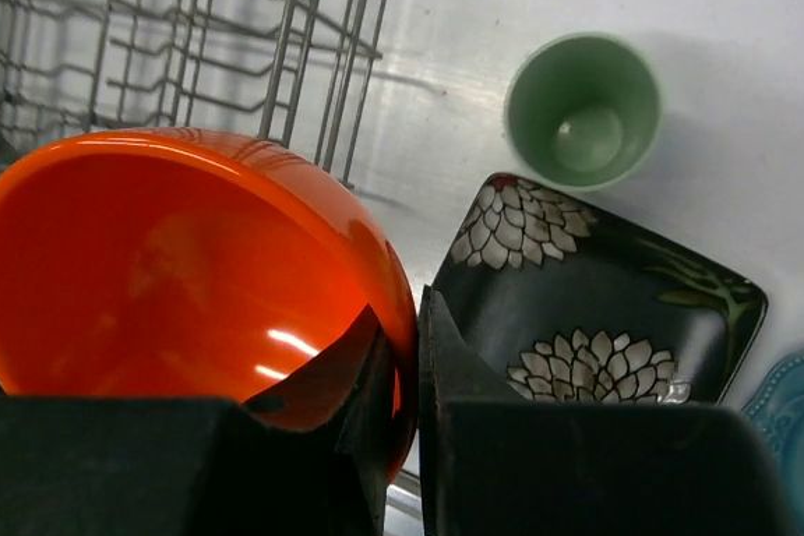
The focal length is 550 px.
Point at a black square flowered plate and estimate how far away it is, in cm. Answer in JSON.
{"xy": [586, 307], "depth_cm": 36.8}
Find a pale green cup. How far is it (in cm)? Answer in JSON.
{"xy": [582, 105], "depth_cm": 36.2}
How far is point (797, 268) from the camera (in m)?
0.34
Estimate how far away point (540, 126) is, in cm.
34.4
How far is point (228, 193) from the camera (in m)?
0.15
